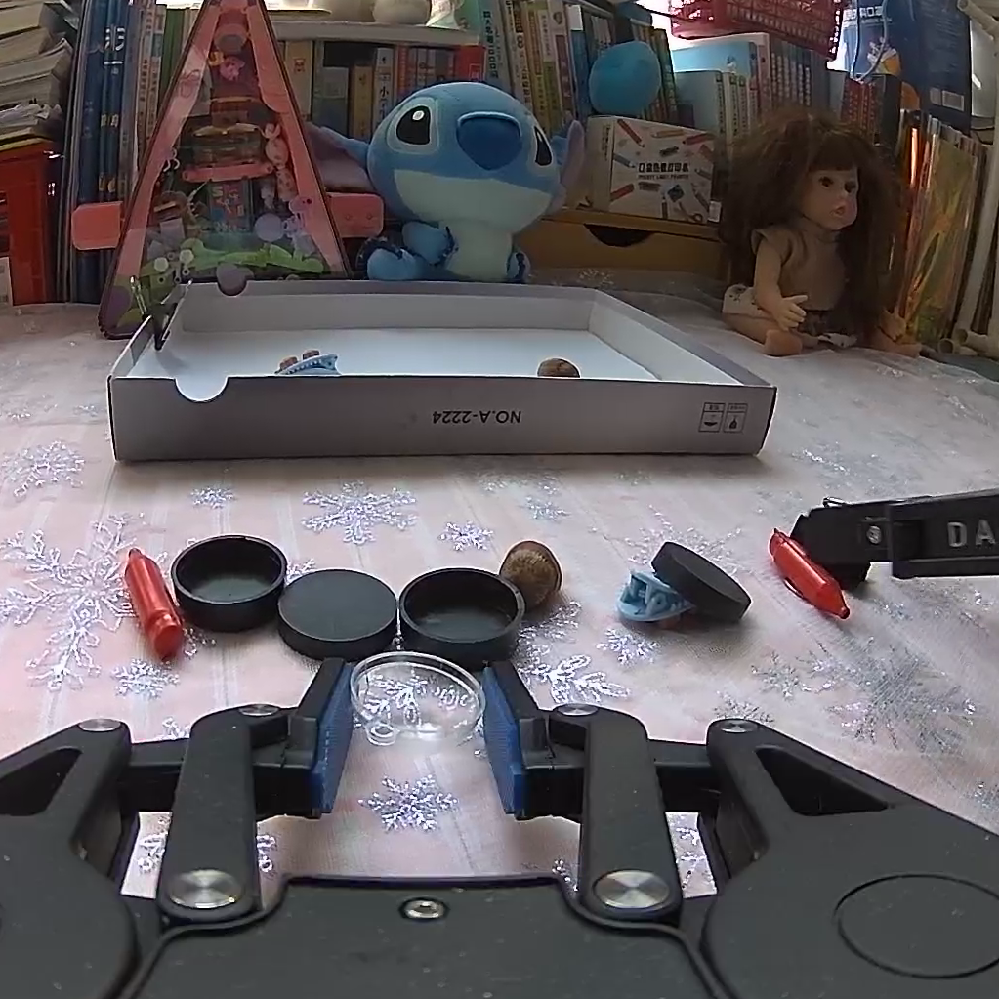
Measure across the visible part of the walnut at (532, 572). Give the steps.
Physical size ≈ 1.9 cm
Opposite edges: (513, 547), (552, 598)
Size in pixels = √((552 − 513)² + (598 − 547)²) = 64 px
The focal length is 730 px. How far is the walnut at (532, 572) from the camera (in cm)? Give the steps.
Depth = focal length × physical size / size in pixels = 730 × 1.9 / 64 = 21.7 cm
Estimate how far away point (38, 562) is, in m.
0.211
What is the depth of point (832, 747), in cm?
16.1
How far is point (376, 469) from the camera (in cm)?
28.8
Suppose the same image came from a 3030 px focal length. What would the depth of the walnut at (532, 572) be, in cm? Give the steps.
Depth = focal length × physical size / size in pixels = 3030 × 1.9 / 64 = 90.0 cm
